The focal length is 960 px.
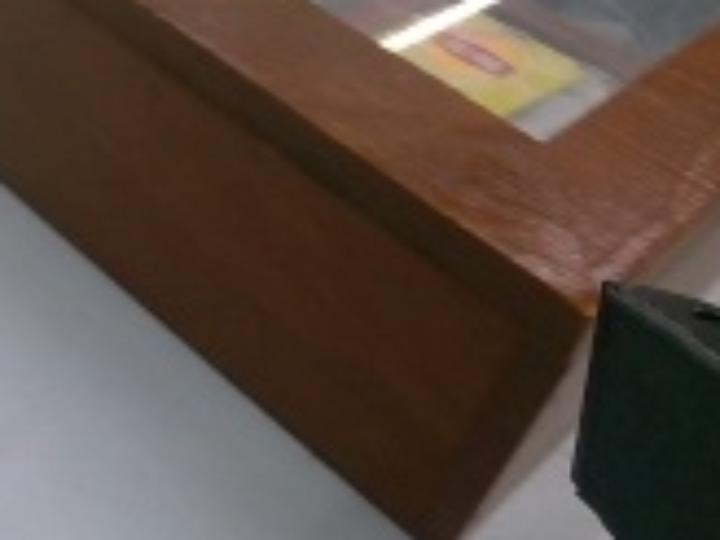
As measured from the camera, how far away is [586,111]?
0.490ft

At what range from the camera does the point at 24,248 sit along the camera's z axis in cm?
18.0

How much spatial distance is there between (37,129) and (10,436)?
0.193ft

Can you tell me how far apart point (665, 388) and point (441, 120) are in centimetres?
5.7

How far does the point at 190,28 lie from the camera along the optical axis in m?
0.140

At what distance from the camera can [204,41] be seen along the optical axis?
0.455 ft

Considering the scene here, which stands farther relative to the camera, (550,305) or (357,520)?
(357,520)

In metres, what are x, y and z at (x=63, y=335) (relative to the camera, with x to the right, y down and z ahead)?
(-0.054, 0.012, 0.167)

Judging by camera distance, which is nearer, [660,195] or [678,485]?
[678,485]

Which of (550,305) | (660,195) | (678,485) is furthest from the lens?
(660,195)

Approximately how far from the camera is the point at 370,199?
0.430ft

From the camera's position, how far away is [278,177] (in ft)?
0.457

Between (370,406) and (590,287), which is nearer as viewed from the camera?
(590,287)

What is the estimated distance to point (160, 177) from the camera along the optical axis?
15.6 centimetres

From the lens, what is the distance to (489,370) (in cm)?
13.0

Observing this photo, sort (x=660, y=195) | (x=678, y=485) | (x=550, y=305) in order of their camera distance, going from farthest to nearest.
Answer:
(x=660, y=195) → (x=550, y=305) → (x=678, y=485)

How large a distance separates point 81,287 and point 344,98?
0.228ft

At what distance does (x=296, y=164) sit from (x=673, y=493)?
67mm

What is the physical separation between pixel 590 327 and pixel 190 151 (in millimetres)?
67

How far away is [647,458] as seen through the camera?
9.7 centimetres

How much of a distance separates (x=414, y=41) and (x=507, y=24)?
0.021 m

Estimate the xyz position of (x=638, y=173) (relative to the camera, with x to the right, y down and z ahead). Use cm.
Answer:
(3.7, -1.3, 14.2)

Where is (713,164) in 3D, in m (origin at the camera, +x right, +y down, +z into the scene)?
(0.049, -0.015, 0.148)
